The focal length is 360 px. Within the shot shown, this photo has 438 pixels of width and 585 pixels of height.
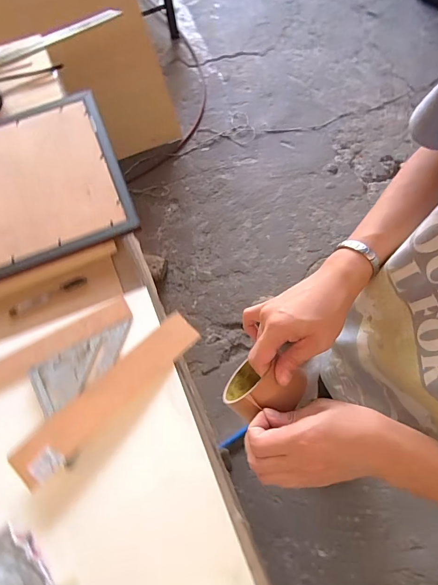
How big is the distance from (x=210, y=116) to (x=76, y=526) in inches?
67.34

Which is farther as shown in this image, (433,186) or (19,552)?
(19,552)

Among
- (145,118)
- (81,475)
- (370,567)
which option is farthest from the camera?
(145,118)

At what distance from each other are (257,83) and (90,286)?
1606 mm

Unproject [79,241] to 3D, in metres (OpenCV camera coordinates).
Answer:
(-0.251, -0.090, 0.697)

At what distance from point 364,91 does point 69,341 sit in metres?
1.866

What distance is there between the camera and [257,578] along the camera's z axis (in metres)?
0.518

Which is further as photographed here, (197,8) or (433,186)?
(197,8)

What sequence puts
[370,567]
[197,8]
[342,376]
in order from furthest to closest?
[197,8]
[370,567]
[342,376]

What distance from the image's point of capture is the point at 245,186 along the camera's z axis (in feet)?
5.402

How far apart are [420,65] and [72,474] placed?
2.252 metres

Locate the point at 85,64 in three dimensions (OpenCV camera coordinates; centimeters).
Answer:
(-51.5, -89.7, 153.6)

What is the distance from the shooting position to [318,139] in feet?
5.571

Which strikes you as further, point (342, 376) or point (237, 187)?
point (237, 187)

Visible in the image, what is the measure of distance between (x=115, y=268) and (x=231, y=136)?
1.274m

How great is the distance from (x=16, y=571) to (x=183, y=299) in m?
1.032

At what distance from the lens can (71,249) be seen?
0.697m

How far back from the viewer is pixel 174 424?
2.014 feet

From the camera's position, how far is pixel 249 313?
40.7 centimetres

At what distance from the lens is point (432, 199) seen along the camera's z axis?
0.357 metres

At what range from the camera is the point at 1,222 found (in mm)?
712

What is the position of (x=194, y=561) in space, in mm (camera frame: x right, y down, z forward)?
(-35, 428, 555)

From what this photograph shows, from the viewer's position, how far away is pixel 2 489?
1.879 feet
